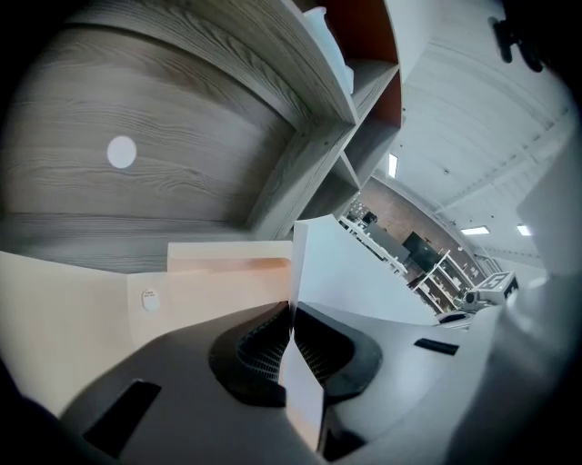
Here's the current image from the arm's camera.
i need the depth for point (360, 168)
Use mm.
423 mm.
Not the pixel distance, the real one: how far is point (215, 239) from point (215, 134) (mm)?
202 mm.
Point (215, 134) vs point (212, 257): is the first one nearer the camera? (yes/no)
No.
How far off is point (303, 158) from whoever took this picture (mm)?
269 mm.
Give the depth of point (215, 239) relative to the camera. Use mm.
270 mm.
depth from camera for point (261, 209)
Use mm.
340 mm.
